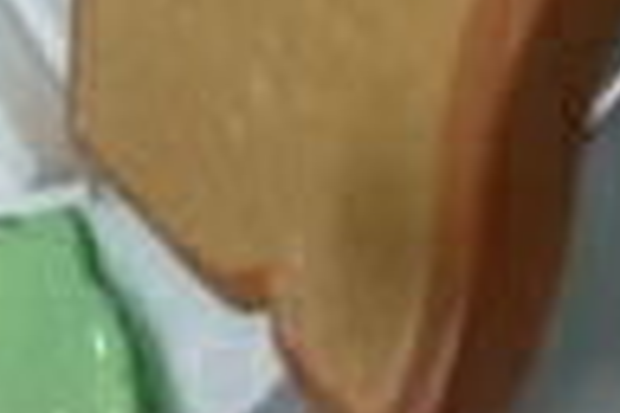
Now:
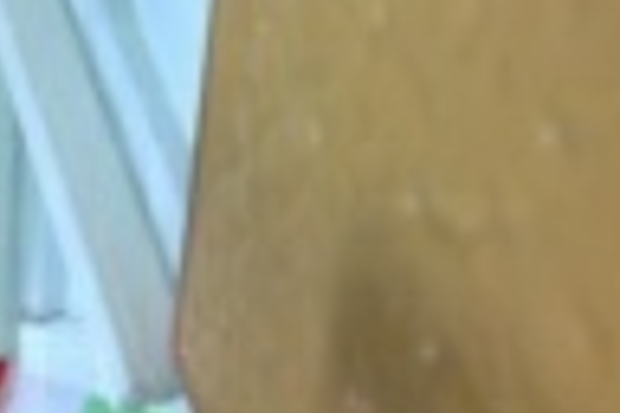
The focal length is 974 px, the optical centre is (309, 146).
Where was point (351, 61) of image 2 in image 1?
out of view
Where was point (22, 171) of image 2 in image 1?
out of view
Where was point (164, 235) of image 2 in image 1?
[44, 48]
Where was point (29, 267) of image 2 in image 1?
out of view
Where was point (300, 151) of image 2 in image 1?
out of view
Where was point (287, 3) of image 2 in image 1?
out of view
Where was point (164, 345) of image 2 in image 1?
[60, 131]
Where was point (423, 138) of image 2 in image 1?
out of view
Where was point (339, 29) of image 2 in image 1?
out of view
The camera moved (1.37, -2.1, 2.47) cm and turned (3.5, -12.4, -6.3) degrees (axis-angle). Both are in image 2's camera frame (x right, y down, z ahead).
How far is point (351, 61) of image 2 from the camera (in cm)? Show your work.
Match in image 1: out of view, so can't triangulate
Depth ≈ 7.4 cm
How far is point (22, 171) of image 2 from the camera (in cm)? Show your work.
Match in image 1: out of view, so can't triangulate
Depth ≈ 18.7 cm
